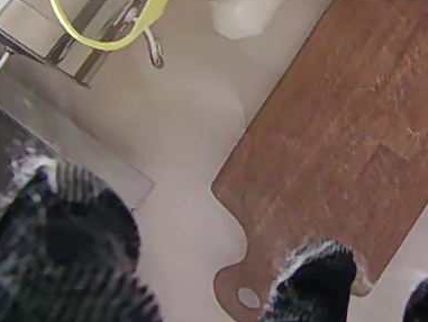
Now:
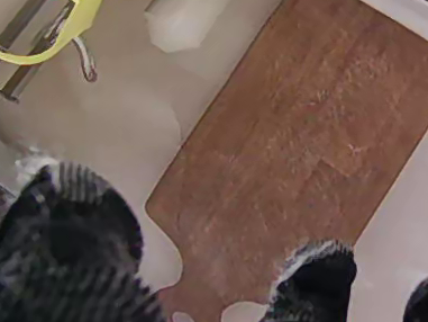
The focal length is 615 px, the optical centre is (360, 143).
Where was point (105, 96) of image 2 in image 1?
[171, 82]
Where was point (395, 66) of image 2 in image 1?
out of view
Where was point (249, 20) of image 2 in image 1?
[310, 7]
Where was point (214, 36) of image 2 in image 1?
[275, 23]
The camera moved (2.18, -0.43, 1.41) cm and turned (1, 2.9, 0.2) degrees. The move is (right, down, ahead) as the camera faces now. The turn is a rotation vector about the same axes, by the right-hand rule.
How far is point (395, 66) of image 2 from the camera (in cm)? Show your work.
Same point in image 1: out of view, so can't triangulate
Estimated depth ≈ 48.4 cm
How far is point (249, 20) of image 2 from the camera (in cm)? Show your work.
Same point in image 1: (310, 7)
Lens distortion: small
Corrected for the turn = (310, 7) rotated by (-1, -2.9, -0.2) degrees = (278, 18)
Shift in x = 278 − 249 = 29 px
Pixels from centre = 278 − 360 = -82 px
Depth = (focal length × move right − pixels from centre × move ahead) / shift = (615 × 2.18 − (-82) × 1.41) / 29 = (1340.7 − (-115.62)) / 29 = 1456.32 / 29 = 50.2 cm
